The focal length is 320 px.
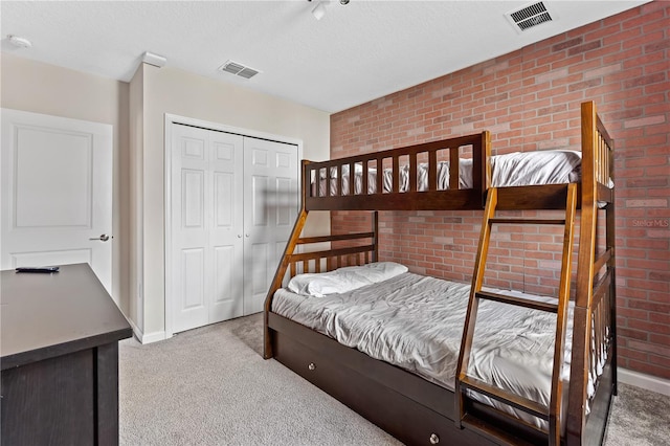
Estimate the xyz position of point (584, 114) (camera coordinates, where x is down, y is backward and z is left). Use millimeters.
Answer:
(-458, -1365, -1057)

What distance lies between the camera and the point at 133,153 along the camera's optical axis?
10.00 feet

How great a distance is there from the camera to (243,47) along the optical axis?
2.62 metres

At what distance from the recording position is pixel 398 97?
11.6ft

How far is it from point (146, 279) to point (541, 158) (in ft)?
10.2

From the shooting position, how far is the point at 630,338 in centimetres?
218

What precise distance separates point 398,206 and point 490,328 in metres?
0.87

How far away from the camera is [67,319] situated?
0.92 m

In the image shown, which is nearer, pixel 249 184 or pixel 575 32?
pixel 575 32

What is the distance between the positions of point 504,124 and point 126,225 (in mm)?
3637

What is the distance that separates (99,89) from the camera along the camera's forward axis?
303cm

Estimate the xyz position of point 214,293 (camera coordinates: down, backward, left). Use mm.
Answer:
(731, -3336, 1250)

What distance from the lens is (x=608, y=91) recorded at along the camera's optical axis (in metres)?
2.23

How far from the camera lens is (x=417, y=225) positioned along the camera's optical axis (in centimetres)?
335

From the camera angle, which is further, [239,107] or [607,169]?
[239,107]

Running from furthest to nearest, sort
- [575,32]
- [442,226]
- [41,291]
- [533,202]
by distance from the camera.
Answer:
[442,226] > [575,32] > [533,202] > [41,291]

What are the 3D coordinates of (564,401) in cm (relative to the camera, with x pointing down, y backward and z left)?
(67, -120, -86)

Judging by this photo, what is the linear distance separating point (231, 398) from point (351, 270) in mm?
1444

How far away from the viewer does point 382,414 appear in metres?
1.74

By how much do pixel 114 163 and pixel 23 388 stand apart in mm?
2891

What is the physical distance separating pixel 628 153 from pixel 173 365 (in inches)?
140

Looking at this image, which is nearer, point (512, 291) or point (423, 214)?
point (512, 291)

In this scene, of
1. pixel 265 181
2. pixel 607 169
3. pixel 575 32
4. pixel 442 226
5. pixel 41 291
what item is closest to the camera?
pixel 41 291
